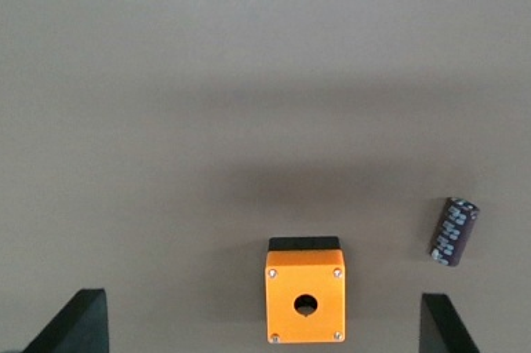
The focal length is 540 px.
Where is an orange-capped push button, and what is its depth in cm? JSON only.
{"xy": [305, 275], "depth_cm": 48.3}
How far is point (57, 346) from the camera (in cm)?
12.0
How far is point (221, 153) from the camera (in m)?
0.52
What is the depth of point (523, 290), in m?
0.56
